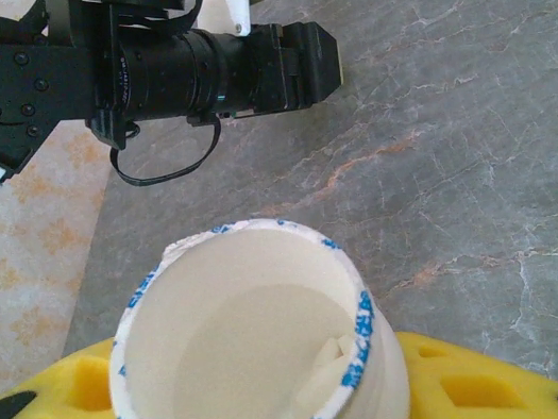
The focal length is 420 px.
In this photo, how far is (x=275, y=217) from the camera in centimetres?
38.9

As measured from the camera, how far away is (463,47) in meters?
0.291

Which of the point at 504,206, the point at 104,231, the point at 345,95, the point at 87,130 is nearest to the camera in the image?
the point at 504,206

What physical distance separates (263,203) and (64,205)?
43.0 centimetres

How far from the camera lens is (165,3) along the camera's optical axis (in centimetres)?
23.0

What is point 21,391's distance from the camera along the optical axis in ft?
0.217

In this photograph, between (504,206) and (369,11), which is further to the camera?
(369,11)

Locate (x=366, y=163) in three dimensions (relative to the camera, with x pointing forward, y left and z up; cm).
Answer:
(33.1, -7.0, 3.7)

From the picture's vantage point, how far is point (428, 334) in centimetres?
26.9

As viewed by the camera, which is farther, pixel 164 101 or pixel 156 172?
pixel 156 172

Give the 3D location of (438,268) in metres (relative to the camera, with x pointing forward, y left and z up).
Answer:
(0.273, -0.106, -0.039)

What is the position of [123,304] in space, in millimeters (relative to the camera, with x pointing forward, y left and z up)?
(548, 200, -122)

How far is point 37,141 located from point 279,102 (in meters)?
0.156

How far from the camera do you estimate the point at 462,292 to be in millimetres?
259

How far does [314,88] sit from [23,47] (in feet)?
0.626

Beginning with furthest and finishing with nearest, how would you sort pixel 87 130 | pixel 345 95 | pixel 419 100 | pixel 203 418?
pixel 87 130
pixel 345 95
pixel 419 100
pixel 203 418

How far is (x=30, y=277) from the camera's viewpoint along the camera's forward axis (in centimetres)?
65.7

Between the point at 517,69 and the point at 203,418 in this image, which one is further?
the point at 517,69

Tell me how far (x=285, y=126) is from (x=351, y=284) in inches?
14.08

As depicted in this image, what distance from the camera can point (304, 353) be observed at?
7.1 cm

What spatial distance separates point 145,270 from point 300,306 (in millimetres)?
490

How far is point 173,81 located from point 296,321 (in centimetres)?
21.5

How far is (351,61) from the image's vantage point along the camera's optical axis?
1.194ft
